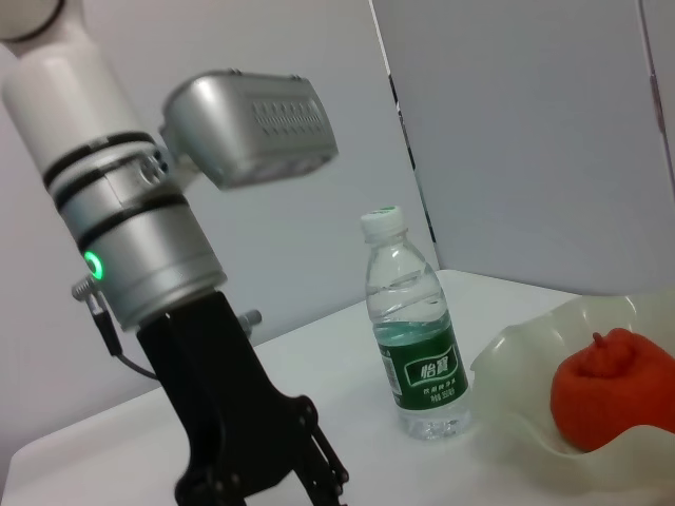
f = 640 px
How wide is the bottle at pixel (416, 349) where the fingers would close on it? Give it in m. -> 0.059 m or so.
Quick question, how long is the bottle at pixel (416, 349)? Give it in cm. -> Roughly 17.9 cm at its longest.
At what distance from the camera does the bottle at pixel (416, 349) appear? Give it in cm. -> I'd say 47.0 cm.
